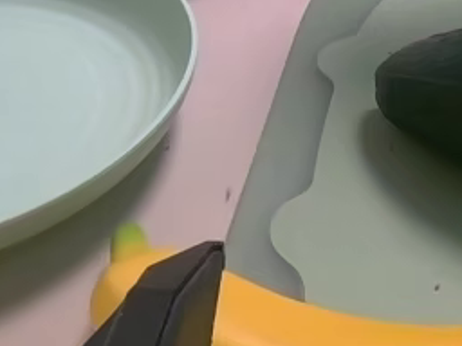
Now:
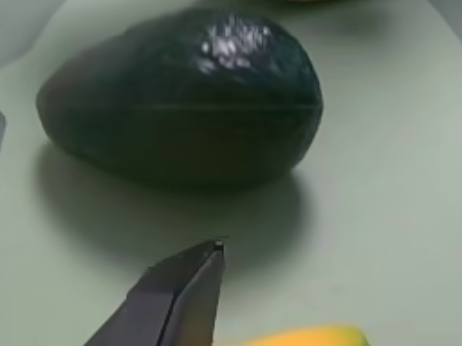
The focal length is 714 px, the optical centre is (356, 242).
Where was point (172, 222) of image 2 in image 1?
out of view
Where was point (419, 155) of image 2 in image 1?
out of view
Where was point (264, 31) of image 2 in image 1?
out of view
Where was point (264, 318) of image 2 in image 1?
out of view
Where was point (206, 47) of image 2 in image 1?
out of view
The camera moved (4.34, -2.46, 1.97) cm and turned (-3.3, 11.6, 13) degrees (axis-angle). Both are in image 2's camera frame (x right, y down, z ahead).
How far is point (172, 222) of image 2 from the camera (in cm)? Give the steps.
Same point in image 1: out of view, so can't triangulate
Depth by eye ≈ 22.4 cm
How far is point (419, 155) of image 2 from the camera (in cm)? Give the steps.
Same point in image 1: out of view, so can't triangulate
Depth by eye ≈ 25.0 cm
